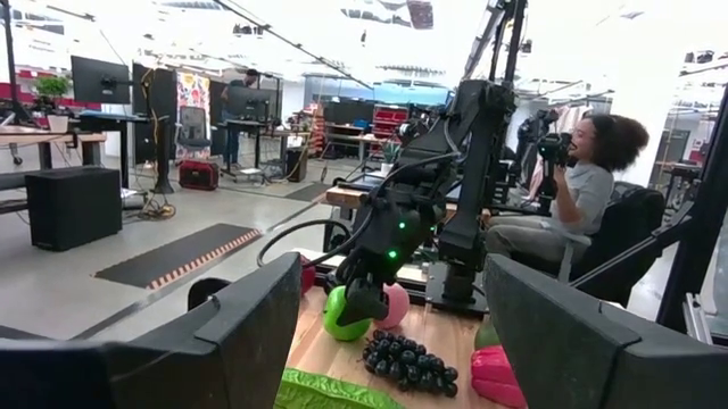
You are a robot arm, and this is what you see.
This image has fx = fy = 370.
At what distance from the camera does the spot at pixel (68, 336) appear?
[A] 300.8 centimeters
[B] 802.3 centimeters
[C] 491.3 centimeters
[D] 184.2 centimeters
[D] 184.2 centimeters
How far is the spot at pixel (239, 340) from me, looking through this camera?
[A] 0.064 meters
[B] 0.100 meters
[A] 0.064 meters
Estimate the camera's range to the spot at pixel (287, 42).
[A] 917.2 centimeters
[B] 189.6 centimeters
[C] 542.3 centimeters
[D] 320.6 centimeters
[C] 542.3 centimeters
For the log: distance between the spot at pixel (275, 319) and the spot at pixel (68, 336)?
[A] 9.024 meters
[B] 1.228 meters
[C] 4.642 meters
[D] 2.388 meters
[D] 2.388 meters
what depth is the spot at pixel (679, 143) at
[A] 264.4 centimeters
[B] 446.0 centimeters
[B] 446.0 centimeters
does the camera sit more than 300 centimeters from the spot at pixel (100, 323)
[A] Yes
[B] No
[B] No
